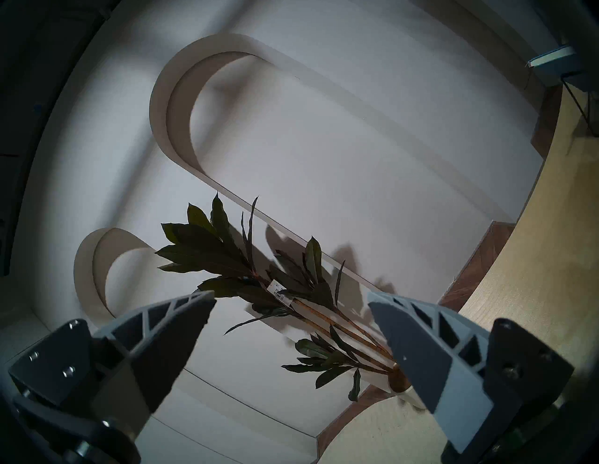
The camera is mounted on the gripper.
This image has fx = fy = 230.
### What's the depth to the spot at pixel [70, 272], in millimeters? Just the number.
1291

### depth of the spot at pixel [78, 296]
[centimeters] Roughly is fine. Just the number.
131

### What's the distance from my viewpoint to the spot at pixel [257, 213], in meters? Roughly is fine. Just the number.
1.28

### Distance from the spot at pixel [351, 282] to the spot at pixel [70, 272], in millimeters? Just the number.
1839

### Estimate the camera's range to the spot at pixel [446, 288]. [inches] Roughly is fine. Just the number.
55

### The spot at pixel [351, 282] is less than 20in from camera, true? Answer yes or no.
No

